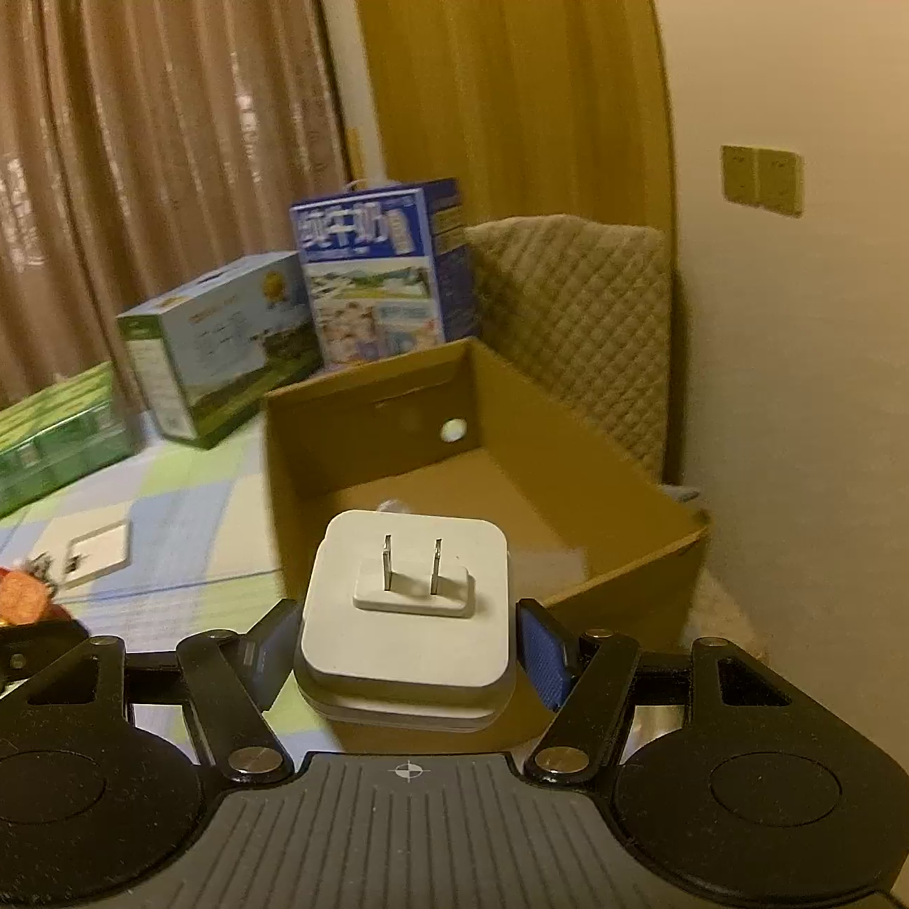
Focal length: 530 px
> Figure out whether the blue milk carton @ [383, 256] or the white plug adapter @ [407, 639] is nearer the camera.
white plug adapter
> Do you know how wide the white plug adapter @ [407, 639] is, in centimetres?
5.0
